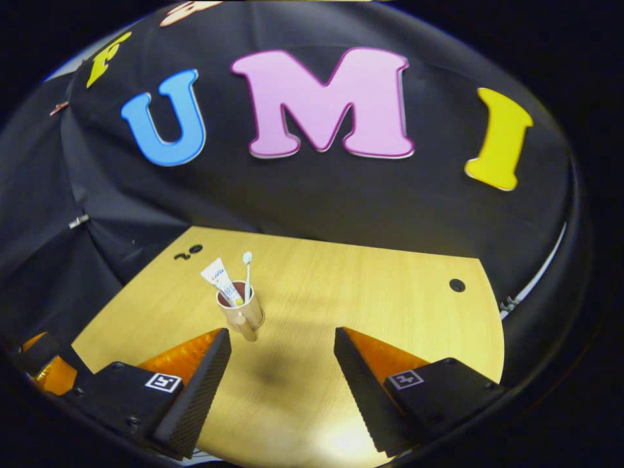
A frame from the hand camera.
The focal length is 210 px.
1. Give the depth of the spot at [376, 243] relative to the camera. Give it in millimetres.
630
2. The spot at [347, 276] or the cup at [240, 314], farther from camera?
spot at [347, 276]
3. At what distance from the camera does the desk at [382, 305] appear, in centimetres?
45.5
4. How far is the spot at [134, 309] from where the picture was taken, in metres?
0.417
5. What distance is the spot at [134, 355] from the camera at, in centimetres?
31.3
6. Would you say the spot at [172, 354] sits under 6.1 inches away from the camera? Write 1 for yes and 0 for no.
1
